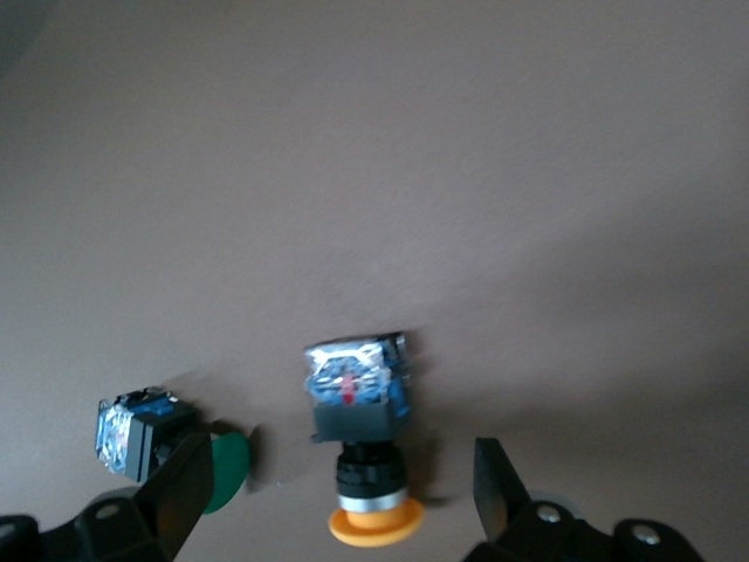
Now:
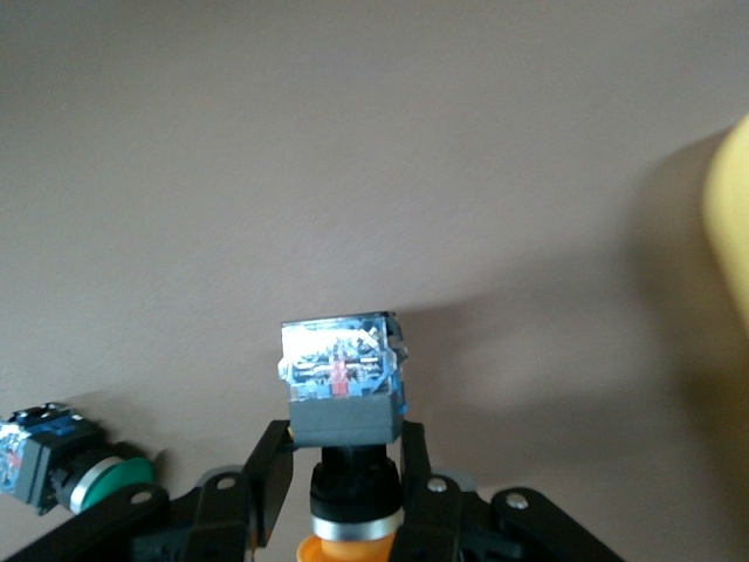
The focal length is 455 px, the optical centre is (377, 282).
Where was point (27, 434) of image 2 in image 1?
[131, 414]
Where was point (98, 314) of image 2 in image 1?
[184, 296]
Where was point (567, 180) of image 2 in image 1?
[676, 77]
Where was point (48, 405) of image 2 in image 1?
[146, 390]
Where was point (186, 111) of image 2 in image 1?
[249, 81]
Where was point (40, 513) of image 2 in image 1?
hidden
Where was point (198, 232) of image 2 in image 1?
[271, 200]
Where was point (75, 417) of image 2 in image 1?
[172, 399]
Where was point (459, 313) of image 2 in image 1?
[559, 247]
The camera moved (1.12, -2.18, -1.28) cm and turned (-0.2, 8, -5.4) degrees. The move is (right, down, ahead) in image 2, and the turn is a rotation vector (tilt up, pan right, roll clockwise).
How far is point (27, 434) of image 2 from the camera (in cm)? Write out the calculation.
Match in image 1: (131, 414)
Lens distortion: small
Corrected for the turn = (131, 414) rotated by (0.2, -8, 5.4) degrees = (29, 396)
Shift in y = 396 - 434 = -38 px
Pixels from centre = 396 - 282 = 114 px
Depth = (focal length × move down - pixels from centre × move ahead) / shift = (455 × (-2.18) - 114 × (-1.28)) / (-38) = (-991.9 - (-145.92)) / (-38) = -845.98 / (-38) = 22.3 cm
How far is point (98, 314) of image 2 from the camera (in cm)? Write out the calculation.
Match in image 1: (184, 296)
Lens distortion: small
Corrected for the turn = (184, 296) rotated by (0.2, -8, 5.4) degrees = (103, 273)
Shift in y = 273 - 314 = -41 px
Pixels from centre = 273 - 282 = -9 px
Depth = (focal length × move down - pixels from centre × move ahead) / shift = (455 × (-2.18) - (-9) × (-1.28)) / (-41) = (-991.9 - 11.52) / (-41) = -1003.42 / (-41) = 24.5 cm
